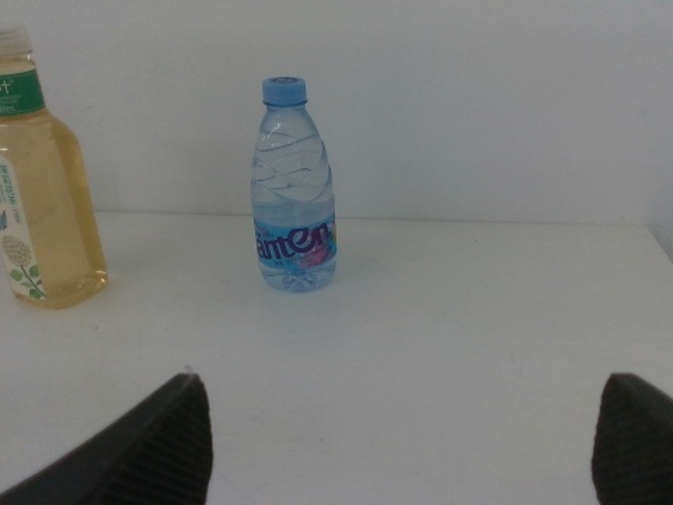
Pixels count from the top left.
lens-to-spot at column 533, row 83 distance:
569 millimeters.
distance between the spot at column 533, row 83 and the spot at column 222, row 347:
359 millimeters.
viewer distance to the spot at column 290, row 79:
471 millimeters.
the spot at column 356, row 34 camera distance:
568 millimeters.
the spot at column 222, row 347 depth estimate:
450 millimeters.
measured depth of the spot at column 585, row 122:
579 millimeters.
